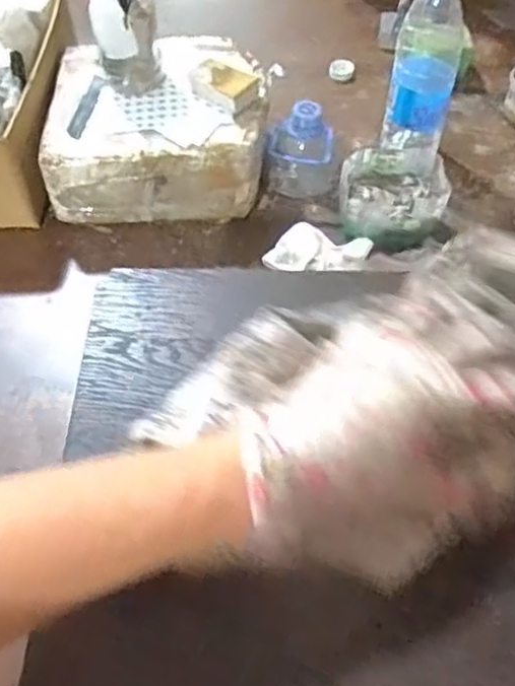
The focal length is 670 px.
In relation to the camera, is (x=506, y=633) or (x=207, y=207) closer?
(x=506, y=633)

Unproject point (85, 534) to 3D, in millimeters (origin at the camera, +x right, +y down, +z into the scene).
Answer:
(-71, 79, 276)

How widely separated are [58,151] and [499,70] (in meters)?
0.566

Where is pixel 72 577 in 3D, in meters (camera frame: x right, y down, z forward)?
(-0.077, 0.097, 0.277)

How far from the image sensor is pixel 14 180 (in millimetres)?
675

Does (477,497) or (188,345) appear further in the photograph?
(188,345)

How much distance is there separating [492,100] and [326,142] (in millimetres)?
254

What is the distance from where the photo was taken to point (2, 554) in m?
0.264

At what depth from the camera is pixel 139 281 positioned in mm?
450

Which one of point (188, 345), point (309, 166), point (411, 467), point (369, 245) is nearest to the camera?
point (411, 467)

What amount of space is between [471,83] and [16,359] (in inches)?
25.40

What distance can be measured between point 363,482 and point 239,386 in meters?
0.091

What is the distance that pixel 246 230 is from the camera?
28.79 inches

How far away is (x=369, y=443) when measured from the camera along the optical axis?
0.307 metres

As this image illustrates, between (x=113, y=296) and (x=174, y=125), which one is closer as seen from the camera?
(x=113, y=296)

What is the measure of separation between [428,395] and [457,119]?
23.73 inches

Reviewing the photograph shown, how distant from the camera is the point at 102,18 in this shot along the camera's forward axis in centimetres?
63.4

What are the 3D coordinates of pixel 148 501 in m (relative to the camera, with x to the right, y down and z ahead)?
(-0.046, 0.067, 0.285)

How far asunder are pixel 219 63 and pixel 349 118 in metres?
0.203

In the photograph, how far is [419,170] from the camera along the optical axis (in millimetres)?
702

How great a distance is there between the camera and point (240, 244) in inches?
28.58

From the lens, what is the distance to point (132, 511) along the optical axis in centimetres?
28.3

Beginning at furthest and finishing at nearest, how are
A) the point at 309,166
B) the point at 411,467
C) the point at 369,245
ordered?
1. the point at 309,166
2. the point at 369,245
3. the point at 411,467
